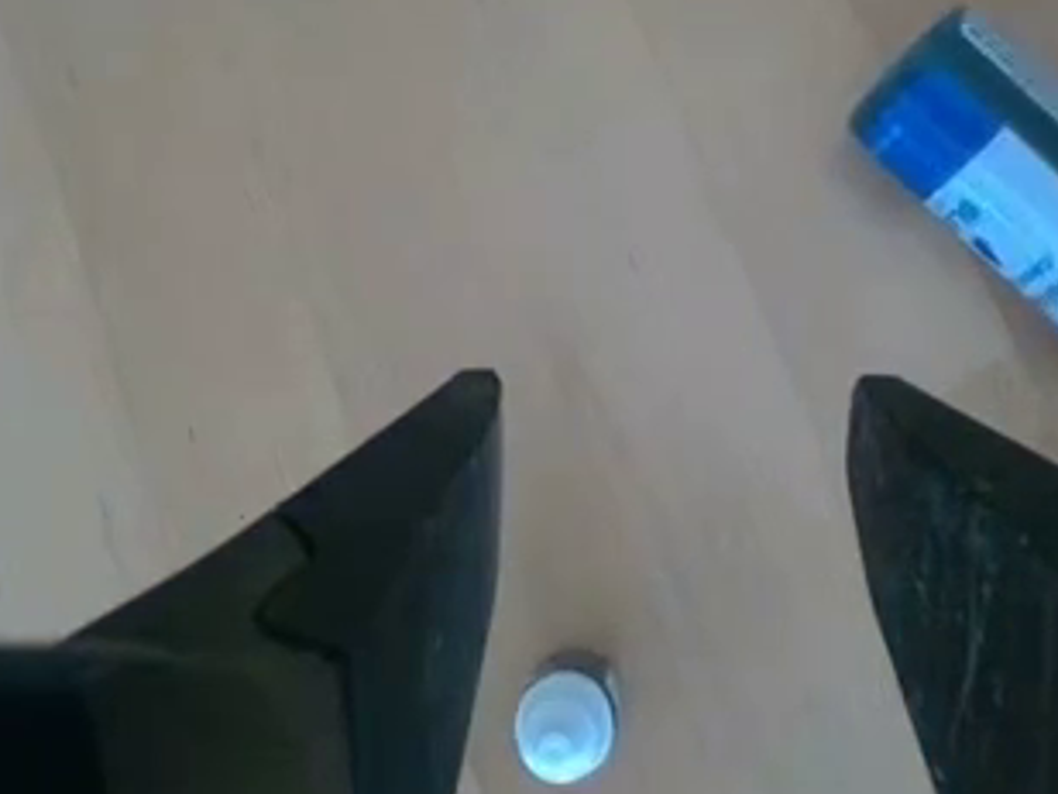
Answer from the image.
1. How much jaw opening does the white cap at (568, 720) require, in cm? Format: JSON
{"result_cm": 1.8}
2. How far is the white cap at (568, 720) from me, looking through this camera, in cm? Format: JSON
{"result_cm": 20.2}
